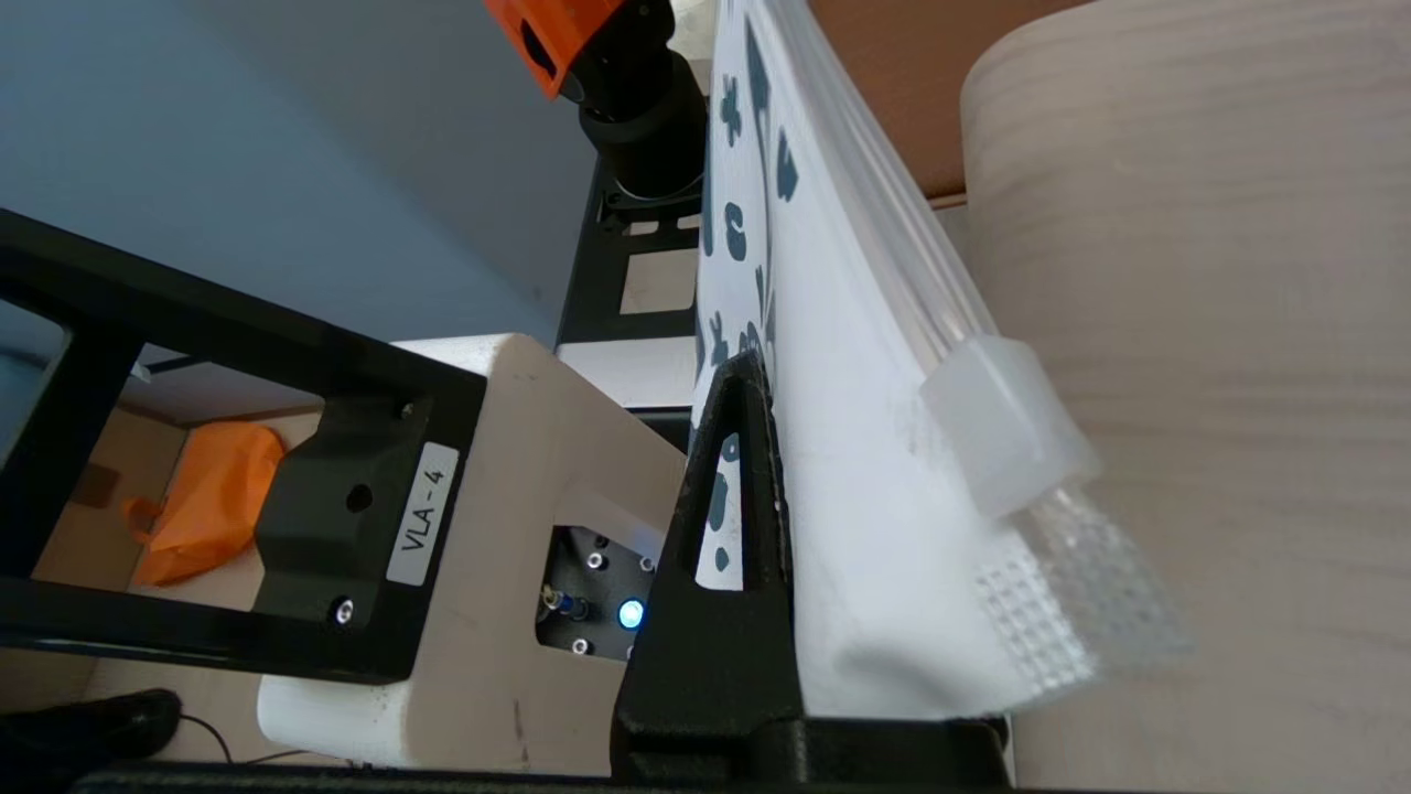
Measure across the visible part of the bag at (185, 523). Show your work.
True size ≈ 49.1 cm
Edges: (135, 578), (272, 431)
Size in pixels = √((272 − 135)² + (578 − 431)²) = 201 px
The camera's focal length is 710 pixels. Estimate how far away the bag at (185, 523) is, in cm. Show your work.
Distance from the camera = focal length × true size / size in pixels = 710 × 49.1 / 201 = 173.4 cm
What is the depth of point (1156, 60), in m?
0.257
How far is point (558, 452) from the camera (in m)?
0.260
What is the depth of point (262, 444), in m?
1.632
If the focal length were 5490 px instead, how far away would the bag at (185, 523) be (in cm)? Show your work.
Distance from the camera = focal length × true size / size in pixels = 5490 × 49.1 / 201 = 1341.1 cm
